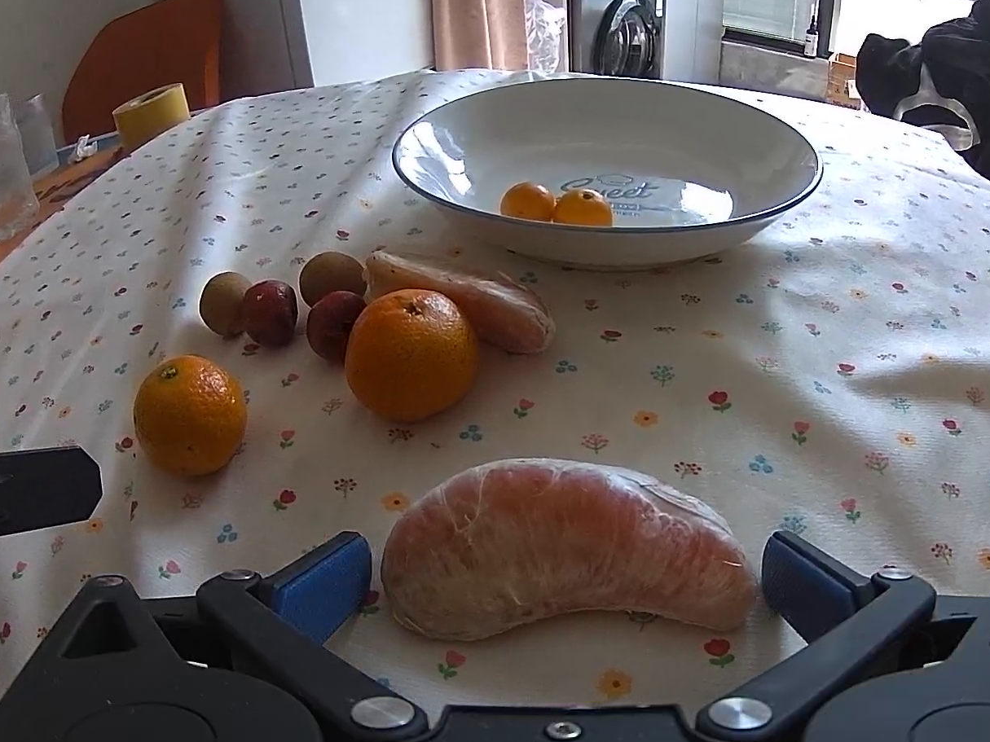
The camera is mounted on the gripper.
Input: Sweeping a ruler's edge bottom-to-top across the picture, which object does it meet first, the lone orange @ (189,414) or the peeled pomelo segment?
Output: The peeled pomelo segment
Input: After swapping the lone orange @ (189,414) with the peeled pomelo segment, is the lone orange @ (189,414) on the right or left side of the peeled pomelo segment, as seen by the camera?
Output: Right
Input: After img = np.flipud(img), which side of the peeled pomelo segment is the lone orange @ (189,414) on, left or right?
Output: Left
